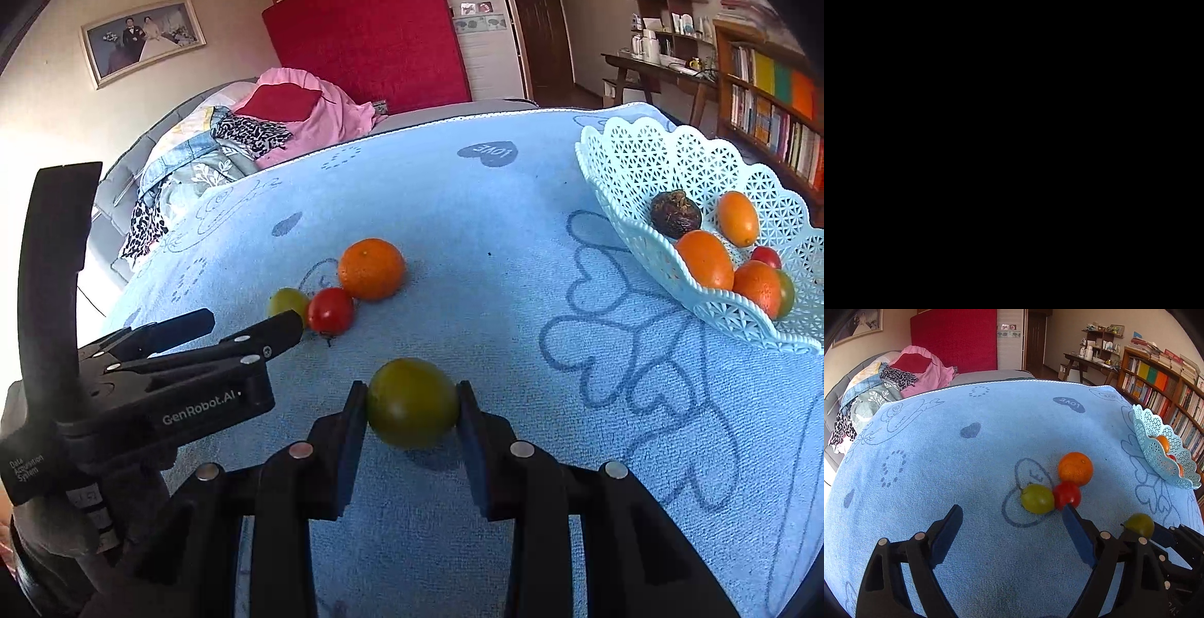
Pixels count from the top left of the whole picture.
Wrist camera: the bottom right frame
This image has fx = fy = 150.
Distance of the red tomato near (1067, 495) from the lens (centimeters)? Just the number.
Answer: 12.3
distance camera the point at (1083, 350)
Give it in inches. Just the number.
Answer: 58.0
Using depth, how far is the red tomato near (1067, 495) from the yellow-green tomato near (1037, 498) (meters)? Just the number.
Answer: 0.029
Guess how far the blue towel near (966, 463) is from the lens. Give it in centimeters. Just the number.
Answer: 16.5
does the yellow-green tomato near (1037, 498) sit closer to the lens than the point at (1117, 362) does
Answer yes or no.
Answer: Yes.
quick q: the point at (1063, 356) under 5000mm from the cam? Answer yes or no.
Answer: Yes.
